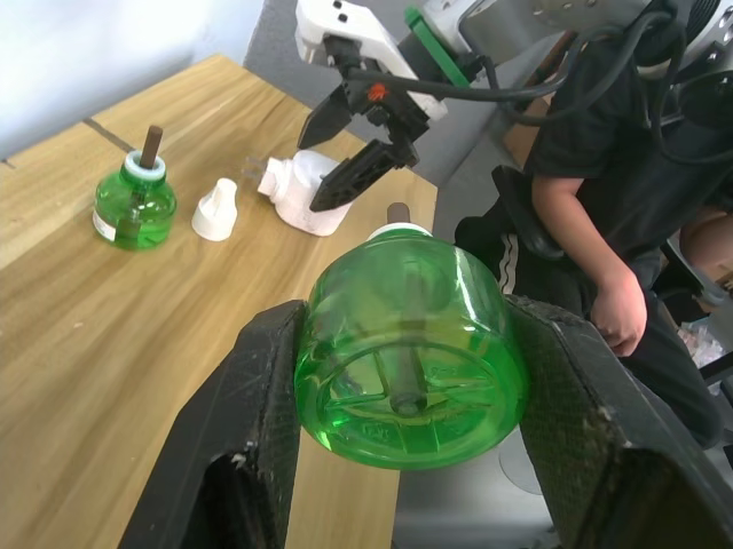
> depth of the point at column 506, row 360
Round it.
The depth is 3 inches.
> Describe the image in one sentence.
A wrist view of a wooden table with small bottles, a white cap and a white plug-in device on it, while another robot arm reaches in and a person in dark clothes sits nearby.
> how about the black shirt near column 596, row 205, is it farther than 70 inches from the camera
no
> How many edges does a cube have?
12 edges
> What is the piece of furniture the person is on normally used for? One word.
Sitting
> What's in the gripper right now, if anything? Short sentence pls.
It's holding a clear bottle of green liquid with a dark stick in it.
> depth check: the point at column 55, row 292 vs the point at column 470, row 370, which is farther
The farther one is the point at column 55, row 292.
